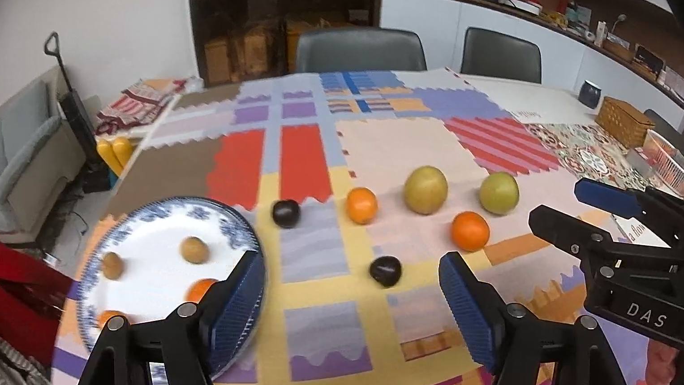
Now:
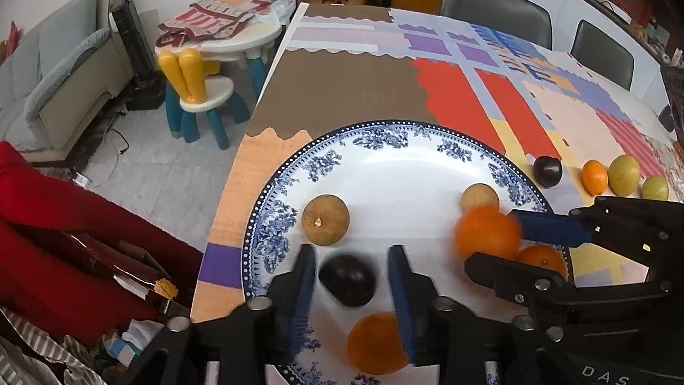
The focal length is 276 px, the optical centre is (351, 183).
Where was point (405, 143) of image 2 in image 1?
[169, 214]
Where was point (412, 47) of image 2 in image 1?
[234, 122]
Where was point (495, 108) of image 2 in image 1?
[276, 163]
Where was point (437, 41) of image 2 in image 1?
[263, 107]
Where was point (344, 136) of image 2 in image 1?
[135, 216]
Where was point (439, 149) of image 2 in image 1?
[189, 215]
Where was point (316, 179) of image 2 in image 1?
[117, 244]
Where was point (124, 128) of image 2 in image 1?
[83, 210]
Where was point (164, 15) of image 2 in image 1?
[104, 101]
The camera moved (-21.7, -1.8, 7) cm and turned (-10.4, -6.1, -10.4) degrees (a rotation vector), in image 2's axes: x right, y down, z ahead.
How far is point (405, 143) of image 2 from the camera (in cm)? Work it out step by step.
In image 1: (169, 214)
Lens distortion: too large to triangulate
Estimated depth ≈ 20.9 cm
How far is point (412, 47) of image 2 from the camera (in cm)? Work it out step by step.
In image 1: (234, 122)
Lens distortion: too large to triangulate
Estimated depth ≈ 35.9 cm
